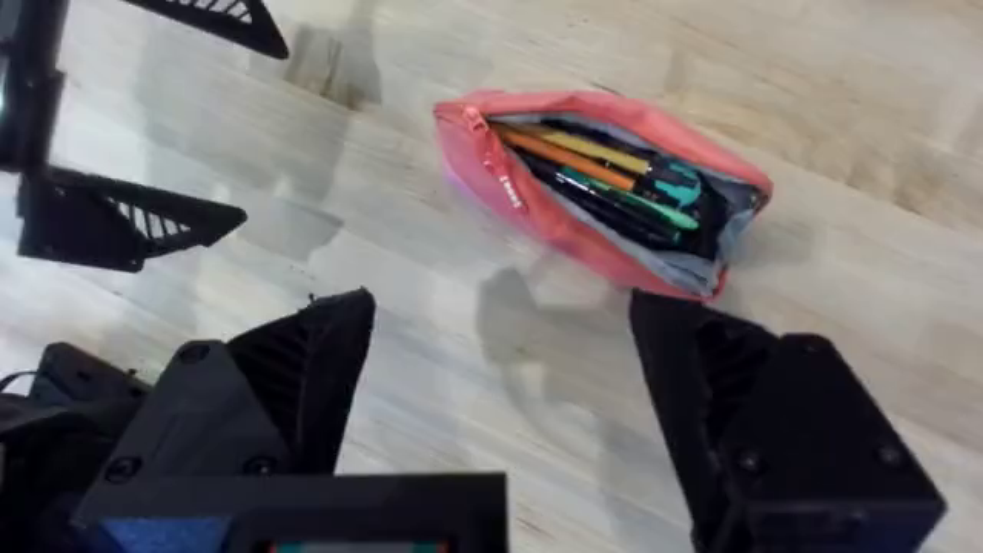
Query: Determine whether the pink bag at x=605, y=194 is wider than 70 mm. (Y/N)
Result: Y.
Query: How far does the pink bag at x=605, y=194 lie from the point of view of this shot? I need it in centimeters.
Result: 39 cm.
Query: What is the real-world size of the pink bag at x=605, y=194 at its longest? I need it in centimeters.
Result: 21 cm.
